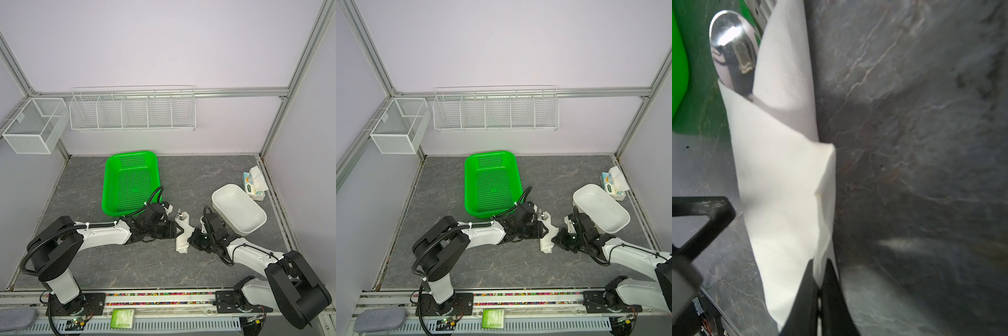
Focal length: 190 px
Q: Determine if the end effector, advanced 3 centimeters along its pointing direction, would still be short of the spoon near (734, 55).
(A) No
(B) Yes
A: (B) Yes
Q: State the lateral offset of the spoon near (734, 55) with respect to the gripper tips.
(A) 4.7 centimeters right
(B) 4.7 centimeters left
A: (B) 4.7 centimeters left
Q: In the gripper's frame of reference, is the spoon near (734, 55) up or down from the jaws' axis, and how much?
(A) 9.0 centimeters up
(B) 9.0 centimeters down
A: (A) 9.0 centimeters up
